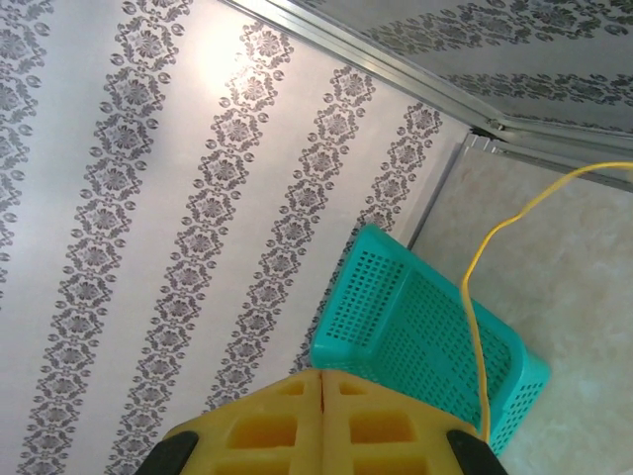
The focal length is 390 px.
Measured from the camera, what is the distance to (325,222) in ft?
2.101

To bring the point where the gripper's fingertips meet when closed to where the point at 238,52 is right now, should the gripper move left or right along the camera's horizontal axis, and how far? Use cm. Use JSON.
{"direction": "left", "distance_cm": 10.2}

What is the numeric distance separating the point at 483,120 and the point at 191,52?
445mm

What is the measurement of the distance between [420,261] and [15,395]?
0.650 meters

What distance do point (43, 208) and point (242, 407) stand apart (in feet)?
1.862

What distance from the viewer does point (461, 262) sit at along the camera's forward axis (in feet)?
1.880

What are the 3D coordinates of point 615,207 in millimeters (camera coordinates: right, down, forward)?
(307, -35, 395)

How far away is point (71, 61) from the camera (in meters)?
0.457

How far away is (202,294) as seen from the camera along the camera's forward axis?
628 millimetres

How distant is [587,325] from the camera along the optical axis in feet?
1.278

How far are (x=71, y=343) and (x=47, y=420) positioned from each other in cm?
15.6

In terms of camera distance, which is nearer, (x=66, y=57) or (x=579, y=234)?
(x=579, y=234)

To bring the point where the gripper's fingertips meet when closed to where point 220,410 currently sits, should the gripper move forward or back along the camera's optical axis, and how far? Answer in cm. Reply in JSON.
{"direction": "back", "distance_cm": 2.3}

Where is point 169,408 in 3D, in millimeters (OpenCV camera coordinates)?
(-265, 300, 697)

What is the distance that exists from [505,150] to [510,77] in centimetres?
15.3

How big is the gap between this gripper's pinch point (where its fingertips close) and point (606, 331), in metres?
0.400

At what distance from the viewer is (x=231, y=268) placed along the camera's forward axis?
24.61 inches

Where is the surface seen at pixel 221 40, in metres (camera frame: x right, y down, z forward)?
(-0.122, -0.256, 0.491)

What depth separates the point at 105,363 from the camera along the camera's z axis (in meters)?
0.626

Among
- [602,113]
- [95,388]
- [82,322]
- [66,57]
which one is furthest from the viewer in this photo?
[95,388]

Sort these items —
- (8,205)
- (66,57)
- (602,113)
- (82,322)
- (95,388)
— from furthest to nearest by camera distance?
(95,388), (82,322), (8,205), (66,57), (602,113)

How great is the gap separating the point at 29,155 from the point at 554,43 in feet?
1.909

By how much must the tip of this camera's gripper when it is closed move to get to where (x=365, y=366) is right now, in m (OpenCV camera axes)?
(0.082, 0.178, 0.570)

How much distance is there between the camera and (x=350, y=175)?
0.621 metres

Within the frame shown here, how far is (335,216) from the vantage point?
0.642 m

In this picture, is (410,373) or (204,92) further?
(410,373)
